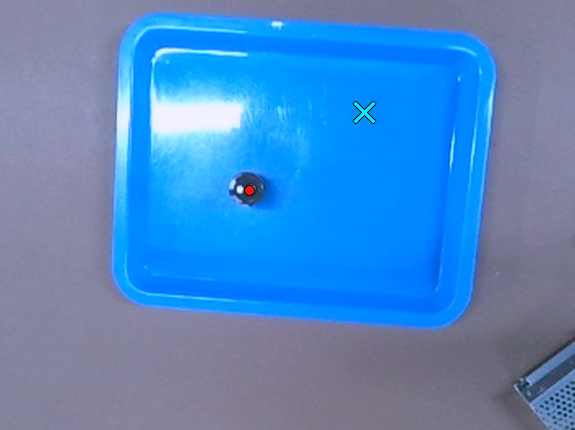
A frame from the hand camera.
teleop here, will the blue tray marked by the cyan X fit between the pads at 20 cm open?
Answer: no
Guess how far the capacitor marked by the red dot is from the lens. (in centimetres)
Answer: Somewhere near 55.0 cm.
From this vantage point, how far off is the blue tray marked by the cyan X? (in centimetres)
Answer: That's 58.7 cm.
